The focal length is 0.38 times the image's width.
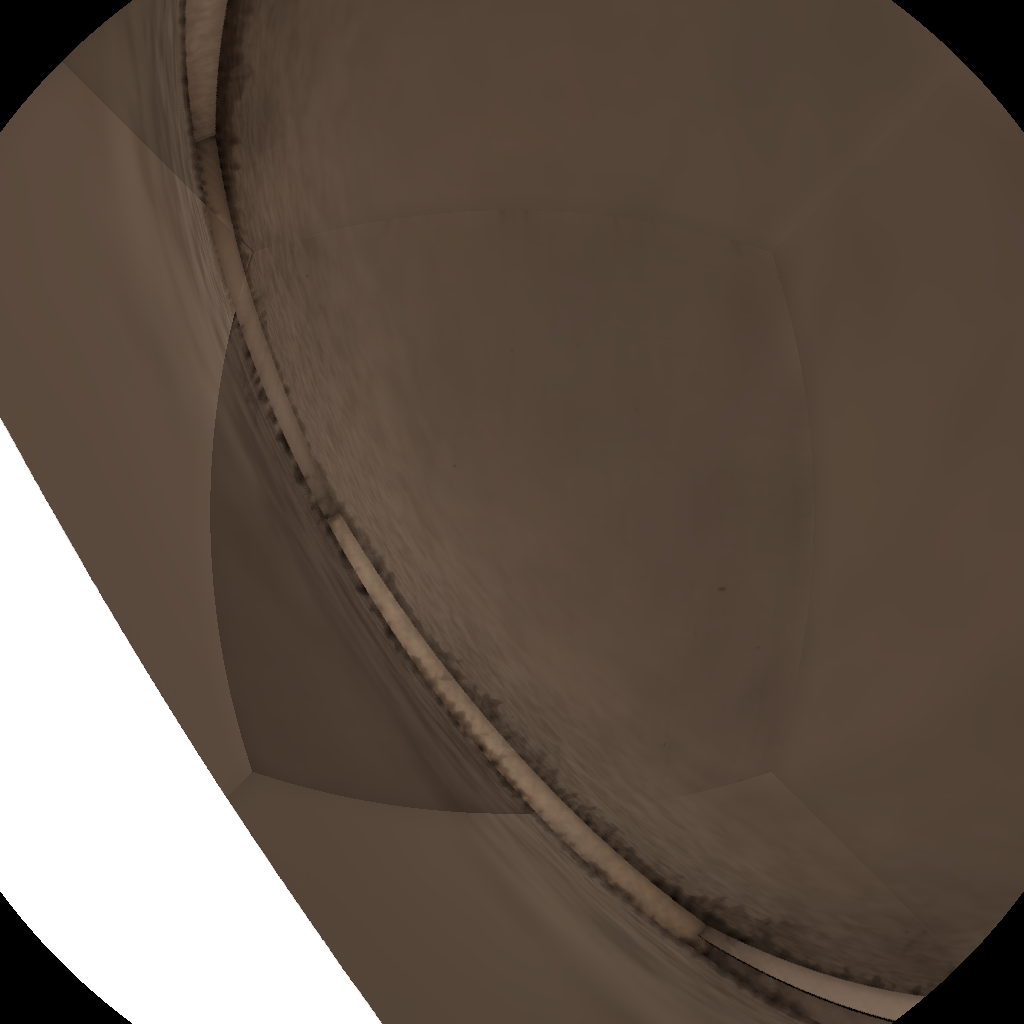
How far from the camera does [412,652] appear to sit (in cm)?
161.2

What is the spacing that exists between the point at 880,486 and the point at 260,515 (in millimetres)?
128

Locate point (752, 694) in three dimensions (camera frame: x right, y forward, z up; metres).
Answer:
(0.096, 0.121, -0.073)

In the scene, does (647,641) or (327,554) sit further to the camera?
(327,554)

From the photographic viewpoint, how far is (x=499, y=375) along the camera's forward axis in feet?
0.515

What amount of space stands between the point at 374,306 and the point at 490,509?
16.2 cm

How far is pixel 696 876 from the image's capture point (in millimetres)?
343

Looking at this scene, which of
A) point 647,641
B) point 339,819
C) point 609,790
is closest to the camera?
point 339,819

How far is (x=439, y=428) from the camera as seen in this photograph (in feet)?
0.788

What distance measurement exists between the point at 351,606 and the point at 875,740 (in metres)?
0.223

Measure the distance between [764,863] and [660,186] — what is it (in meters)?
0.414

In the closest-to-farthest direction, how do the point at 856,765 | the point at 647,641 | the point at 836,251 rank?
the point at 836,251 < the point at 856,765 < the point at 647,641

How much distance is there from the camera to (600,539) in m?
0.159

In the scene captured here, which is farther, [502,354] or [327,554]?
[327,554]

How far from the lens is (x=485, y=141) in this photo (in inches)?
3.38

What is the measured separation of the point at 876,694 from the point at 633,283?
14.3 centimetres

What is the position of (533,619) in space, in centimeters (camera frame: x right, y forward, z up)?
(1.6, 28.1, -8.1)

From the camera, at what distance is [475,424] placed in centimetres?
19.8

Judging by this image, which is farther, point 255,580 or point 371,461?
point 371,461

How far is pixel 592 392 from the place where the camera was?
0.120 m

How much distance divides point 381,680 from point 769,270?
0.137 m

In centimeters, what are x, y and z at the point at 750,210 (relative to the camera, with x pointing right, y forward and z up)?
(4.9, 5.1, 6.2)

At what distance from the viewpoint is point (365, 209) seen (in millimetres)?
167
